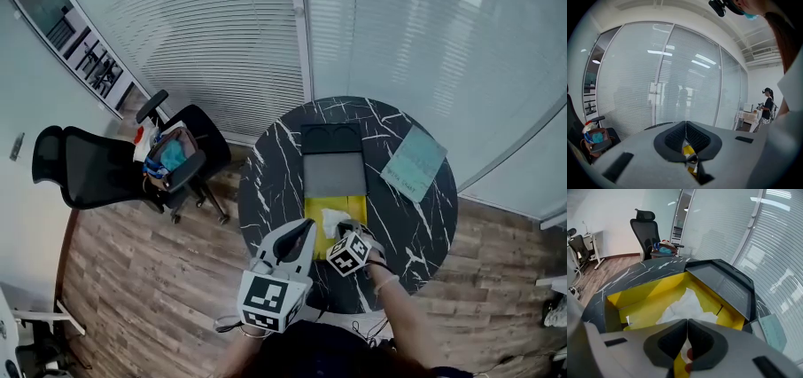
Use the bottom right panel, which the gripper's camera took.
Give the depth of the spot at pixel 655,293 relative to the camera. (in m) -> 0.170 meters from the camera.
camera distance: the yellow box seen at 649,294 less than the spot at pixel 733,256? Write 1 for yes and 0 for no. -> 1
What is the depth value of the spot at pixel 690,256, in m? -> Approximately 1.032 meters.
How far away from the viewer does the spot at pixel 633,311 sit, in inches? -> 4.9 inches from the camera.
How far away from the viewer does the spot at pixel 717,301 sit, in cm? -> 19.7 centimeters from the camera.
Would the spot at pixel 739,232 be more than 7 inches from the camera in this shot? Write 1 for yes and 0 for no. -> 1
